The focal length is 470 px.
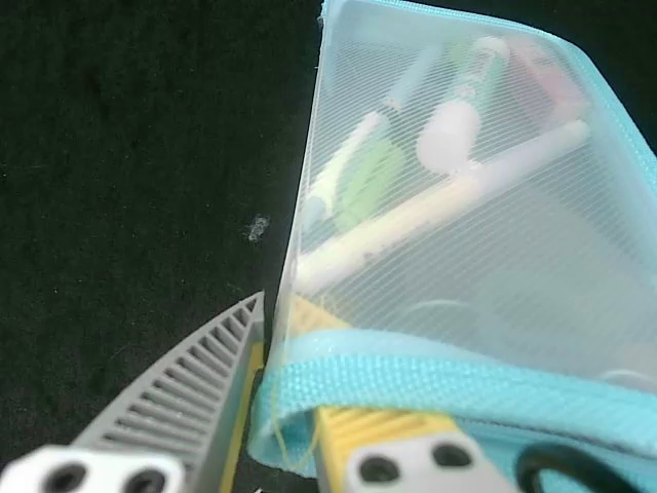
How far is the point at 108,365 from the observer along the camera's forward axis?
250 mm

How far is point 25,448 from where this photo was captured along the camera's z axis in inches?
9.98

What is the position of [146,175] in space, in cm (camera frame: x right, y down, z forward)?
(-8.9, -3.4, 24.5)

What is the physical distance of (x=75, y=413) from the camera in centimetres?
25.2

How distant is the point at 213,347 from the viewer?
0.093 meters

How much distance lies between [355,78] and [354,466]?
155 mm

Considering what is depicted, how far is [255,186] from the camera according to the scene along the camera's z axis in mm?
244

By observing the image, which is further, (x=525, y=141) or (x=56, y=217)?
(x=56, y=217)

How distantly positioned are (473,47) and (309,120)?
0.289ft

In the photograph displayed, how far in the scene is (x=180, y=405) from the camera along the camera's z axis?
0.257ft

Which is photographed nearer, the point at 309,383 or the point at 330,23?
the point at 309,383

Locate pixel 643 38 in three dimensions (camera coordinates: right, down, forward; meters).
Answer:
(0.169, -0.104, 0.240)

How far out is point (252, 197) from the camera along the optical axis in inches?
9.63

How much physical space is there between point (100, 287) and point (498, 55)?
22.0cm

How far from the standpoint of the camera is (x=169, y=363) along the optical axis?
85mm

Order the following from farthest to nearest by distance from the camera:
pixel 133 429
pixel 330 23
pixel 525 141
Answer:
pixel 330 23
pixel 525 141
pixel 133 429

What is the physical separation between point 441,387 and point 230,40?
8.51 inches

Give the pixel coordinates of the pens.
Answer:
[442, 205]
